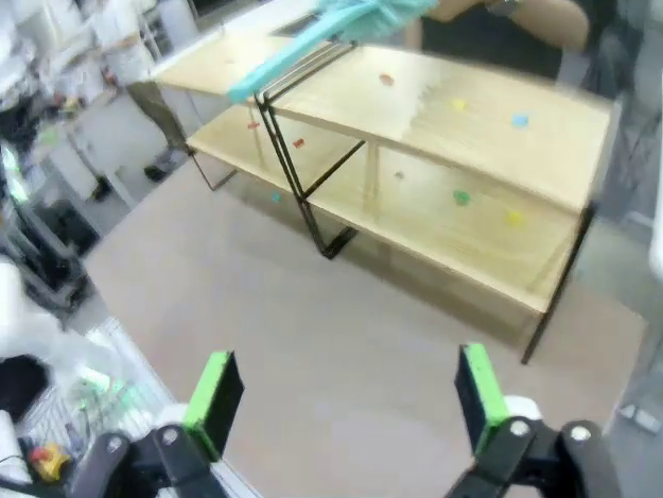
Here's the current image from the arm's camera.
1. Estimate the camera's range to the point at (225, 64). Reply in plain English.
The camera depth at the point at (225, 64) is 614 millimeters.
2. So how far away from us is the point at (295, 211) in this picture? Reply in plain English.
From where the picture was taken, the point at (295, 211) is about 837 millimeters away.
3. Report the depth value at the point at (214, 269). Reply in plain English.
Looking through the camera, the point at (214, 269) is about 791 millimeters away.
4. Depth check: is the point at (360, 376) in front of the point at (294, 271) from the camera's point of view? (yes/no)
Yes.
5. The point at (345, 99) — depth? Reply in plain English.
From the lens, the point at (345, 99) is about 442 millimeters away.
